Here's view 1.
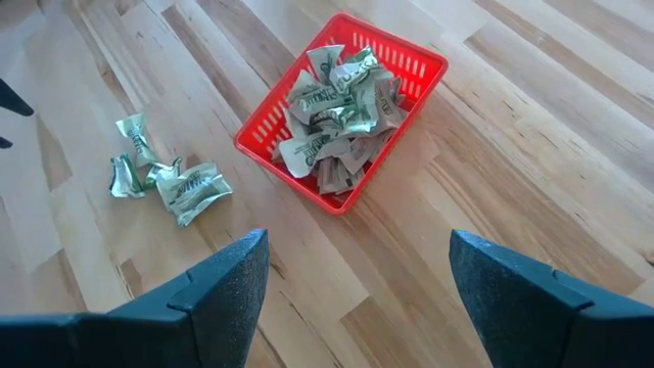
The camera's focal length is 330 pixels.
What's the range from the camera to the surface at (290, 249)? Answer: roughly 29.7 cm
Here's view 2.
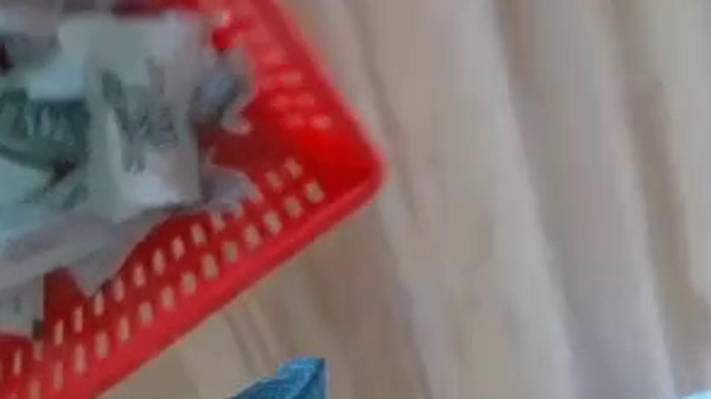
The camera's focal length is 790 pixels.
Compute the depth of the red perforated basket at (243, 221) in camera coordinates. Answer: roughly 23.4 cm
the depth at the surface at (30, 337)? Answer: roughly 25.0 cm
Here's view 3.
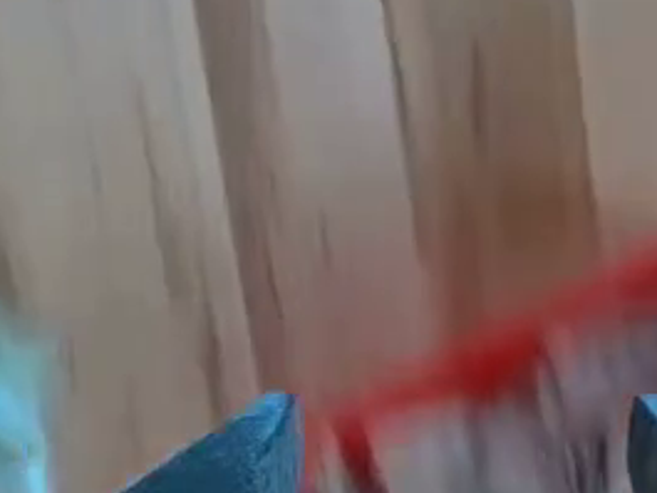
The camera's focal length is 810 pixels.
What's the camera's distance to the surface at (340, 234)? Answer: roughly 20.3 cm
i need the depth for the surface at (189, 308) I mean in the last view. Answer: roughly 20.8 cm
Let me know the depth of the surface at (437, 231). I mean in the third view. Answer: roughly 19.9 cm
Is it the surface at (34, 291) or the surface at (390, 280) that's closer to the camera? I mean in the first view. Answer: the surface at (390, 280)
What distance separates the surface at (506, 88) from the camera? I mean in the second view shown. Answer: roughly 27.8 cm
